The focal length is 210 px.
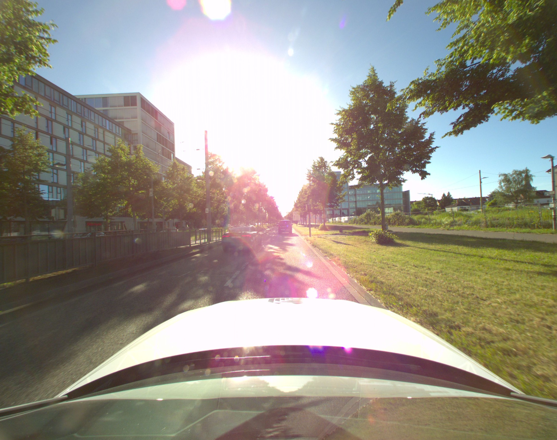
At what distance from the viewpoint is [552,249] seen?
25.2 feet

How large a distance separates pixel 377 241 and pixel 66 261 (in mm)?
13181

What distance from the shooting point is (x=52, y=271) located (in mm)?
4698

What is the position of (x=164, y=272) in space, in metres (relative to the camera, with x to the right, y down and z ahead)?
(-3.85, 1.74, 6.83)

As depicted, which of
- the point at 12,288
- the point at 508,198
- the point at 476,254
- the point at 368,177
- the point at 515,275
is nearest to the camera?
the point at 12,288

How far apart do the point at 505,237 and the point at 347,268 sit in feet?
41.2

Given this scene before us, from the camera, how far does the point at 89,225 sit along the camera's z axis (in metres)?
44.5

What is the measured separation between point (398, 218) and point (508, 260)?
25.4 metres

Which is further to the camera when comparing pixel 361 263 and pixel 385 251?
pixel 385 251

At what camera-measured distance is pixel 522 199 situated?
51326mm

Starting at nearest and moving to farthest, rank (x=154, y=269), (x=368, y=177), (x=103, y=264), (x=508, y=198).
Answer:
(x=103, y=264)
(x=154, y=269)
(x=368, y=177)
(x=508, y=198)

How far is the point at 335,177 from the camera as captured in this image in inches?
1251

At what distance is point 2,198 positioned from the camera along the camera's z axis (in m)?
21.5

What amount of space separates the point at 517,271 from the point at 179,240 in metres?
12.3

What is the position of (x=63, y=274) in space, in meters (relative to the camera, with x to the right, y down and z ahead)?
(-5.19, 1.30, 4.95)

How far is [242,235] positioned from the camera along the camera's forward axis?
10.1 meters

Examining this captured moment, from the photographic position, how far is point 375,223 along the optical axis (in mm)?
38077

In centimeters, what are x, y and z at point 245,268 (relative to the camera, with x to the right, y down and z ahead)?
(-126, 170, 721)

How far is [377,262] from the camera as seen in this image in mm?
7276

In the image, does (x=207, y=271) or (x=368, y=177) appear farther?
(x=368, y=177)

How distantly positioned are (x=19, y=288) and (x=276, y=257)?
23.3 feet

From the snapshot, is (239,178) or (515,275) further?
(239,178)

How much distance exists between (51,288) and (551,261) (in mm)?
13213
